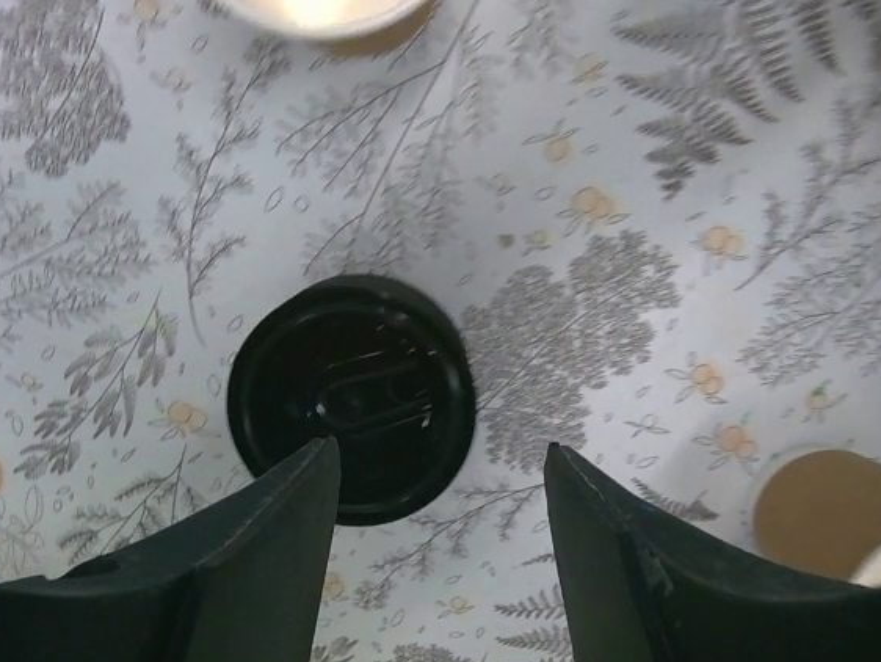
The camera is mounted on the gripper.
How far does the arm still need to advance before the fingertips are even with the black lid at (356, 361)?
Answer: 7.3 cm
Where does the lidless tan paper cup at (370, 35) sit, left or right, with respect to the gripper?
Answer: left
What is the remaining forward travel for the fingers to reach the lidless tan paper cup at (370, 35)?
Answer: 17.4 cm
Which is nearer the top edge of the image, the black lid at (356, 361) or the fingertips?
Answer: the black lid at (356, 361)
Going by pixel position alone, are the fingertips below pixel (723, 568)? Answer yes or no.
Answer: no
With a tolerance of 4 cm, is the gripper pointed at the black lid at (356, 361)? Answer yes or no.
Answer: no
